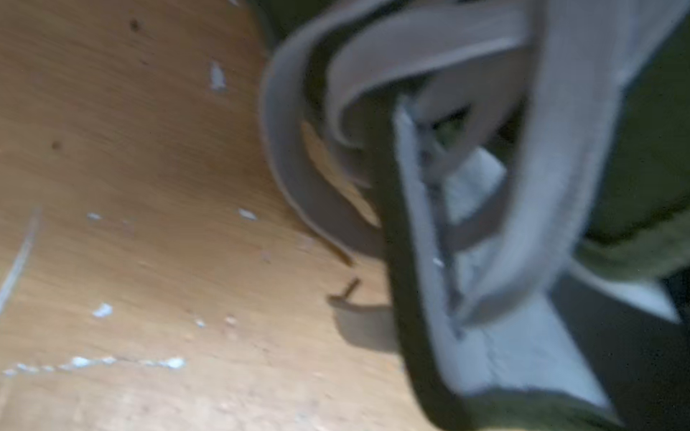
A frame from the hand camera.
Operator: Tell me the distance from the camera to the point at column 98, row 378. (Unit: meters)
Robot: That's 0.140 metres.
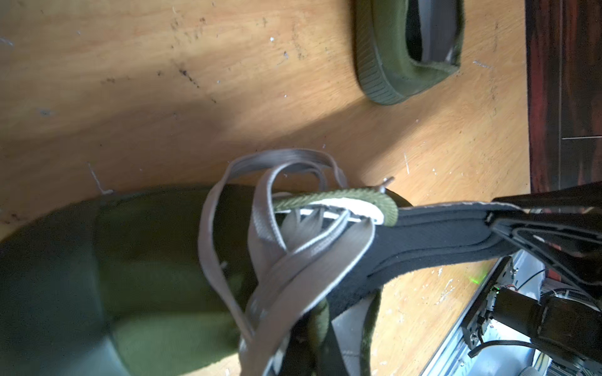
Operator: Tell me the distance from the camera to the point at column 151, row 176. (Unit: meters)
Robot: That's 0.136 metres.
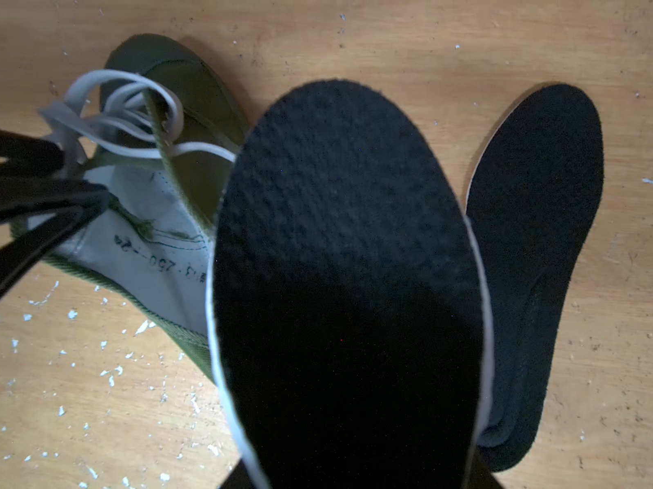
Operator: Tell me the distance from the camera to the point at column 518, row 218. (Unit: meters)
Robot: That's 0.173 metres.
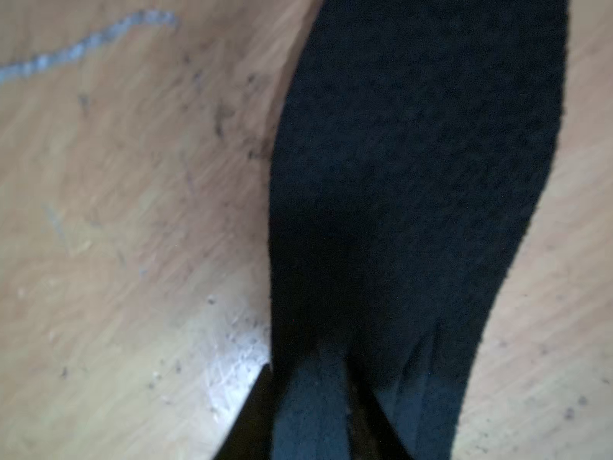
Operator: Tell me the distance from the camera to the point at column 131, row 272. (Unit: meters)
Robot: That's 0.090 metres.
